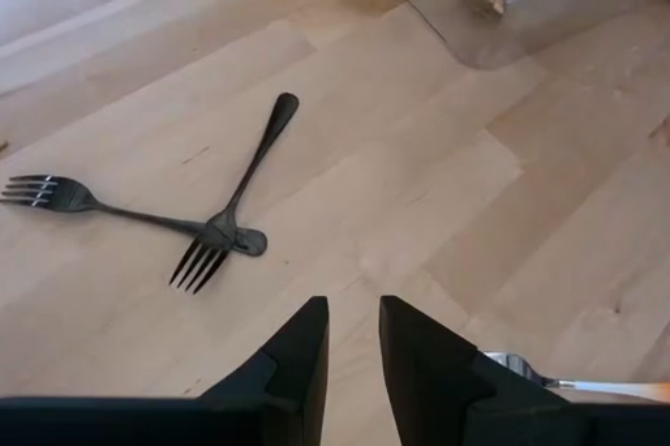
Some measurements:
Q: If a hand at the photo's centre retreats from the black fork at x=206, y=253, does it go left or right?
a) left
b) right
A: b)
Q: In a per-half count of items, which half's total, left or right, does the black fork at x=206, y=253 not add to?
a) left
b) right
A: b)
